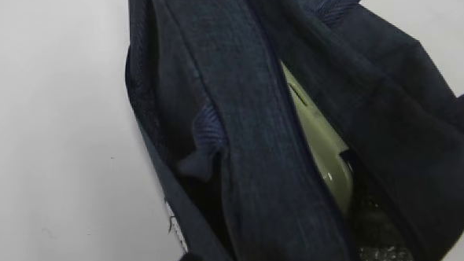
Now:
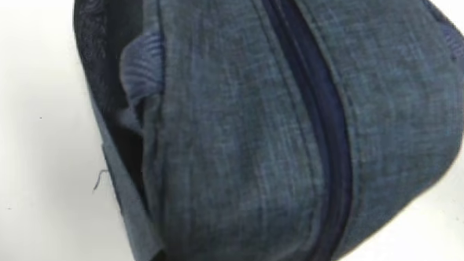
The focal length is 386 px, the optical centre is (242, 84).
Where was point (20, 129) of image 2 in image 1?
[89, 171]
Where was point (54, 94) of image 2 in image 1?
[116, 141]
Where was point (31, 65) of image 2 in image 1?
[97, 117]
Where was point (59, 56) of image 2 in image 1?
[119, 108]
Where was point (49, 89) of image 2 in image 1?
[112, 136]
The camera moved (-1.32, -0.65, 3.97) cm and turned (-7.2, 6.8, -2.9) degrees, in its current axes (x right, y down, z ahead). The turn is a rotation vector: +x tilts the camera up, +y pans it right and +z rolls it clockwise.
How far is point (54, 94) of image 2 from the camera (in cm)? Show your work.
Same point in image 1: (116, 141)
Lens distortion: small
Without the rotation = (116, 141) rotated by (7.2, -6.8, 2.9) degrees = (63, 86)
Shift in x = 63 - 54 = 9 px, too small to triangulate
Depth by eye ≈ 28.7 cm
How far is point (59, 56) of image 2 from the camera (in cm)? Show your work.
Same point in image 1: (119, 108)
Lens distortion: small
Without the rotation = (119, 108) rotated by (7.2, -6.8, 2.9) degrees = (66, 52)
Shift in x = 66 - 59 = 7 px, too small to triangulate
Depth by eye ≈ 30.1 cm
